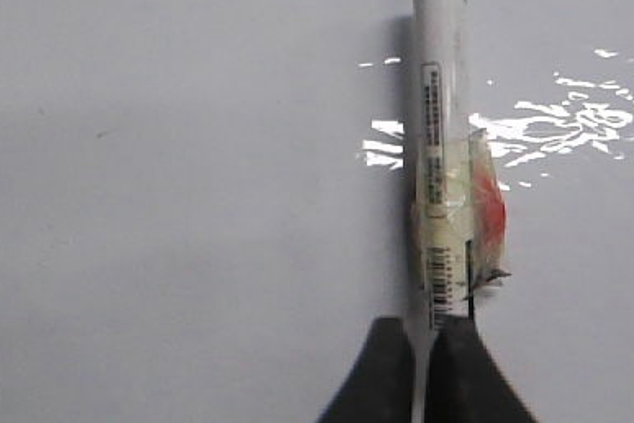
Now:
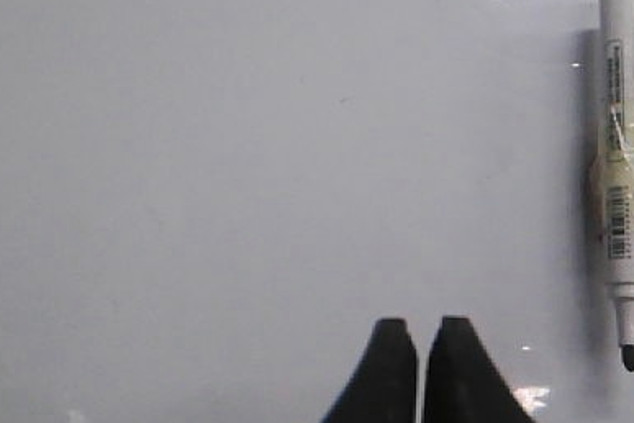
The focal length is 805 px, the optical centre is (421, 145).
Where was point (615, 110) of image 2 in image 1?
[433, 154]
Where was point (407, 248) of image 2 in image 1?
[203, 316]
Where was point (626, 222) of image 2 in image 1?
[448, 289]
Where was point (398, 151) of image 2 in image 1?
[180, 199]
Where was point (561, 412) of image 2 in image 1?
out of view
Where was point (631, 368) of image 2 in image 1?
out of view
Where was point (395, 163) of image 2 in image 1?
[178, 214]
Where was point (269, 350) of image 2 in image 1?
out of view
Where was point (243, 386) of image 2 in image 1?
out of view
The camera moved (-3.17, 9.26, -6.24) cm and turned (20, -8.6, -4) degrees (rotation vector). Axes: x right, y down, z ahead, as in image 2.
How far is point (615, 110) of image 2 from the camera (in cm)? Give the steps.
Same point in image 1: (433, 154)
Lens distortion: small
Without the rotation = (433, 154) rotated by (-20, 8.6, 4) degrees = (550, 456)
Parallax in y = 456 - 110 = 346 px
Pixels from centre = 456 - 145 = 311 px
Depth = (focal length * move down - pixels from centre * move ahead) / parallax = (805 * 9.26 - 311 * (-6.24)) / 346 = (7454.3 - (-1940.64)) / 346 = 9394.94 / 346 = 27.2 cm
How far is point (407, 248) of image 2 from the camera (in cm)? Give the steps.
Same point in image 1: (203, 316)
Lens distortion: small
Without the rotation = (203, 316) rotated by (-20, 8.6, 4) degrees = (284, 622)
Parallax in y = 622 - 248 = 374 px
Pixels from centre = 622 - 145 = 477 px
Depth = (focal length * move down - pixels from centre * move ahead) / parallax = (805 * 9.26 - 477 * (-6.24)) / 374 = (7454.3 - (-2976.48)) / 374 = 10430.78 / 374 = 27.9 cm
